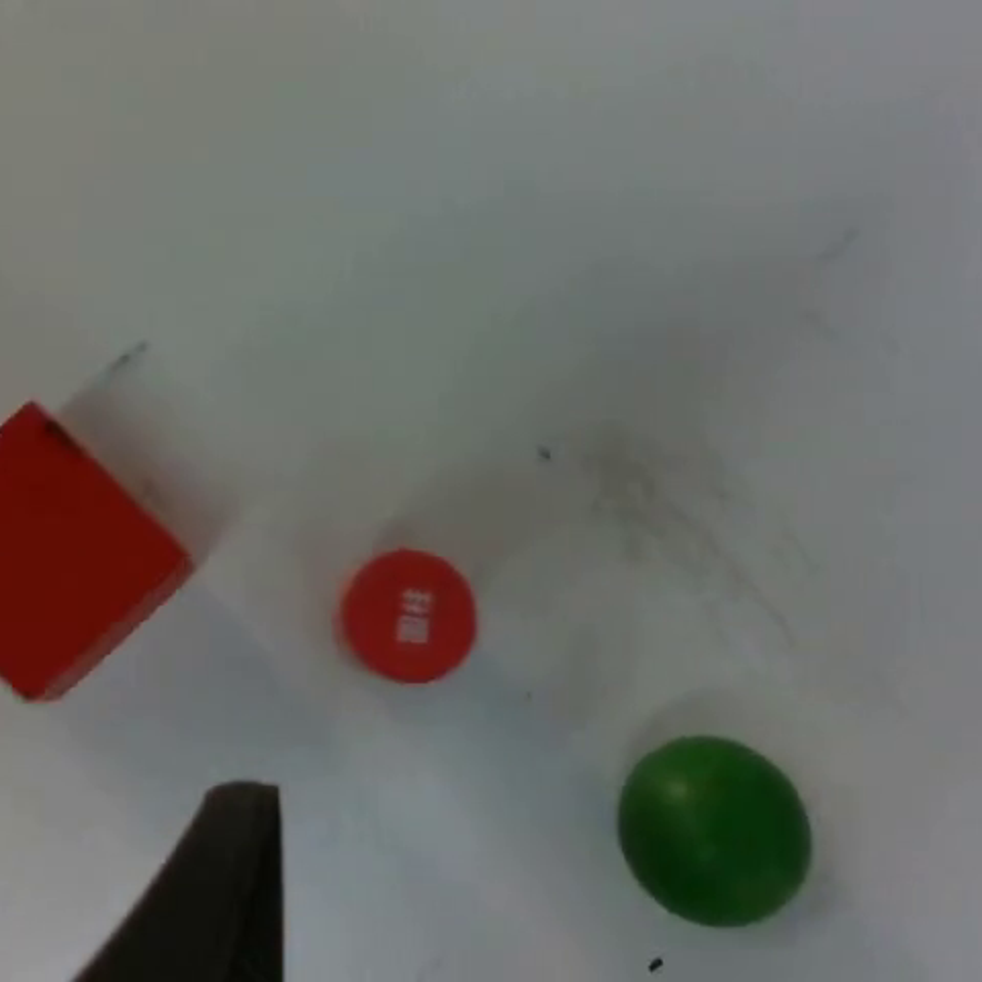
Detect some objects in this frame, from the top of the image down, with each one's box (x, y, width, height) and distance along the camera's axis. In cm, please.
- red round object: [340, 550, 137, 133], 25.8 cm
- green ball: [618, 736, 194, 191], 28.3 cm

